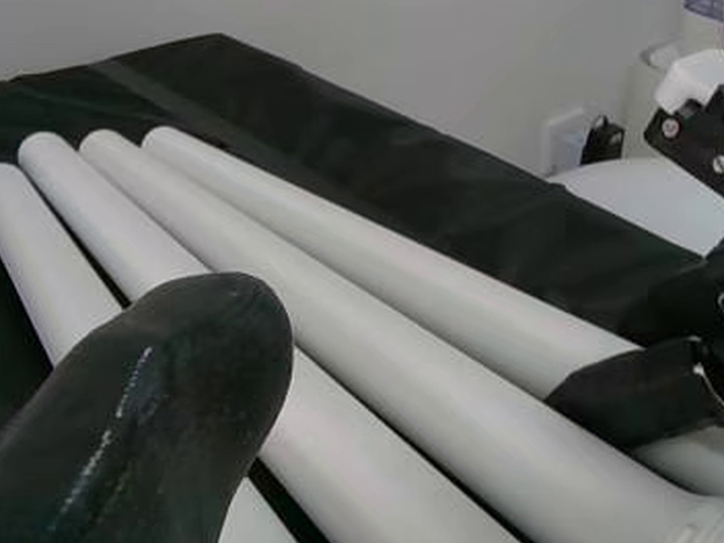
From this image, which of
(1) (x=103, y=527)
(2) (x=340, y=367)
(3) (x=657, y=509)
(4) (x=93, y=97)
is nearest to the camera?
(1) (x=103, y=527)

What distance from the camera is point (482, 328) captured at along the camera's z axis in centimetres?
29.0

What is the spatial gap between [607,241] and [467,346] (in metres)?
0.107

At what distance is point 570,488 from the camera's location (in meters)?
0.218

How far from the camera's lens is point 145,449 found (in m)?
0.068

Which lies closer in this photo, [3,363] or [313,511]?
[313,511]

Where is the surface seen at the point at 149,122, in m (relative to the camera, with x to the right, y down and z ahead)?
(-0.121, -0.087, 0.496)

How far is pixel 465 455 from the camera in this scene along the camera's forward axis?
9.50 inches

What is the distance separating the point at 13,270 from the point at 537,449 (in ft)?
0.726

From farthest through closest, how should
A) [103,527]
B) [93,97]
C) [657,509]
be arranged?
[93,97] → [657,509] → [103,527]

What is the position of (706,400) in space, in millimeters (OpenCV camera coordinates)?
(91, 34, 215)

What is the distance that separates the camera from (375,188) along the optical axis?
0.419m

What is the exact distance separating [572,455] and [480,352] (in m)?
0.071

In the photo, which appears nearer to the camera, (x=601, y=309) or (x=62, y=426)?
(x=62, y=426)

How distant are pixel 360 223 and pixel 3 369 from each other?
0.141m

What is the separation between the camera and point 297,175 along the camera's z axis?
1.441ft

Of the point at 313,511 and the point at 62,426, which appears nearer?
the point at 62,426

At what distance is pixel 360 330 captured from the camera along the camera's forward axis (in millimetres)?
284

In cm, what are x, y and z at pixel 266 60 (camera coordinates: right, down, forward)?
(-6.4, -14.4, 57.6)

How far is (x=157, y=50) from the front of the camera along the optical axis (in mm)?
601

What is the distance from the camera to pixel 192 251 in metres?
0.351

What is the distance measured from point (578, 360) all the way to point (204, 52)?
1.368 feet

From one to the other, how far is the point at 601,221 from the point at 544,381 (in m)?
0.131
